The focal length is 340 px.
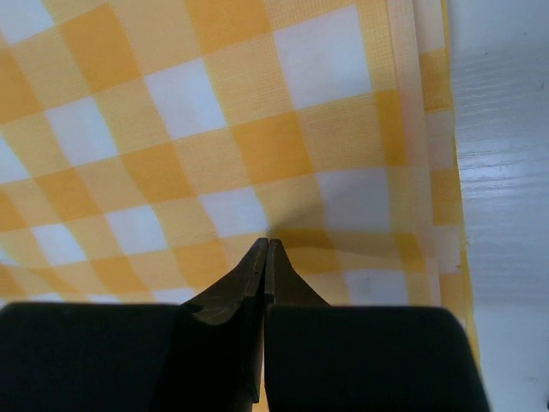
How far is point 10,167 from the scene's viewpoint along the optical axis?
0.527 feet

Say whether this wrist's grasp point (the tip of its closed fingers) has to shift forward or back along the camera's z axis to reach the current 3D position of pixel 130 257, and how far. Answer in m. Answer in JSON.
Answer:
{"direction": "forward", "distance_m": 0.025}

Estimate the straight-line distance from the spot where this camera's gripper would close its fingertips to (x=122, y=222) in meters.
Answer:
0.074

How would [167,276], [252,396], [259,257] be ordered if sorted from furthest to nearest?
[167,276] → [259,257] → [252,396]

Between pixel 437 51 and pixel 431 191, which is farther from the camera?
pixel 431 191

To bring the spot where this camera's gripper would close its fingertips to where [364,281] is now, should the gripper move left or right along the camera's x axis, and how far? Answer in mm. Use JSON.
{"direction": "right", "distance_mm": 42}

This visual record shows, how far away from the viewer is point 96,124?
5.43 inches

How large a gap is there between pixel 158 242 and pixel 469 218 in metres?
0.138

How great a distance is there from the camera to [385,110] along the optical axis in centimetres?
10.8

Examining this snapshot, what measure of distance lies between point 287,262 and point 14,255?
0.586 feet

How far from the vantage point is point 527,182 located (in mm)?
117

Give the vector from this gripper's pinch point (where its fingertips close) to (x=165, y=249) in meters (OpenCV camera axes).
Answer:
(-0.052, 0.004, 0.017)

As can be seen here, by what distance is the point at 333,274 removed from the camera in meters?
0.150

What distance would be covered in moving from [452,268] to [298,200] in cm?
7.1

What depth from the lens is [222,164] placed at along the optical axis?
13.4 cm

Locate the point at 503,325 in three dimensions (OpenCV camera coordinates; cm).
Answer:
(10.0, 5.5, 15.0)

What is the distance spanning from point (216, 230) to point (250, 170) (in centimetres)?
3.7

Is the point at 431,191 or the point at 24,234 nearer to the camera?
the point at 431,191

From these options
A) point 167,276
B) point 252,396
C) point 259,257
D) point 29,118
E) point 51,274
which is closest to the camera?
point 252,396

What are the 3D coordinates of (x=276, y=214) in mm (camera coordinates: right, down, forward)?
(-2, 4, 140)

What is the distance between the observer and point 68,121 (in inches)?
5.52

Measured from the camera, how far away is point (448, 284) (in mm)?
144

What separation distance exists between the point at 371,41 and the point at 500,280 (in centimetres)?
11.1

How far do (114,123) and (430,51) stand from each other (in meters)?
0.119

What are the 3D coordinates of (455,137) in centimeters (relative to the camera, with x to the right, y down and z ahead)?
(5.9, -2.2, 11.4)

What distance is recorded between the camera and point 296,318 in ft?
0.108

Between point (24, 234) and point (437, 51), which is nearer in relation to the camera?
point (437, 51)
